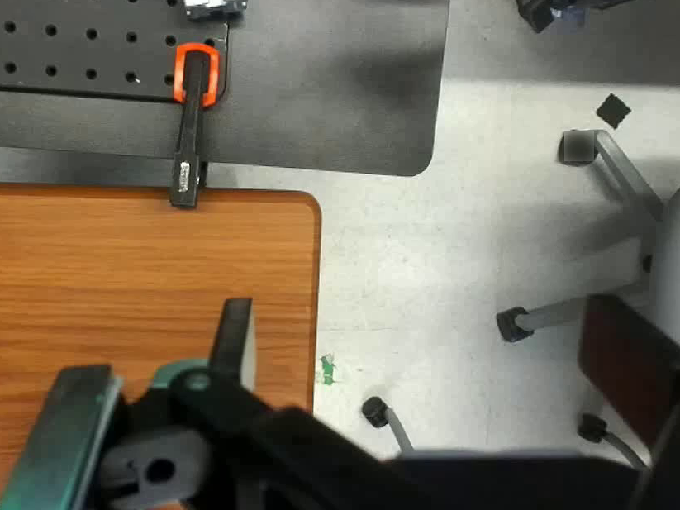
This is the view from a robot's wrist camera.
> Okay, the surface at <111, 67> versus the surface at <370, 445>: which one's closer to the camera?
The surface at <111, 67>.
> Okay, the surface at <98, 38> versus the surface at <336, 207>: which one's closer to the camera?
The surface at <98, 38>.
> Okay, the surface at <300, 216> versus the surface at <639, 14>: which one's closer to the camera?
The surface at <300, 216>.
